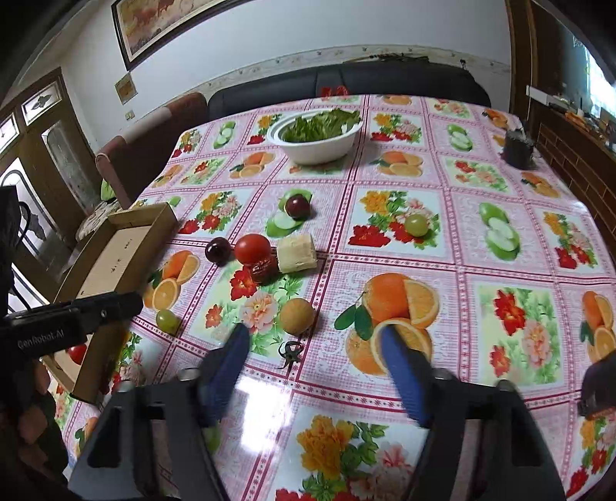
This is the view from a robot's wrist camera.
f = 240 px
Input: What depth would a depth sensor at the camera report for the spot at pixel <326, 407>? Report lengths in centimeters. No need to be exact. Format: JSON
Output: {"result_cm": 14}
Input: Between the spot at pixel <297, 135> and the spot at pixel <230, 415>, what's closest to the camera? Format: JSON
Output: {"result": "spot at pixel <230, 415>"}
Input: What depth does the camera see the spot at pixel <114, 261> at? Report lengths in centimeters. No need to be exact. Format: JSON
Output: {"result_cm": 29}
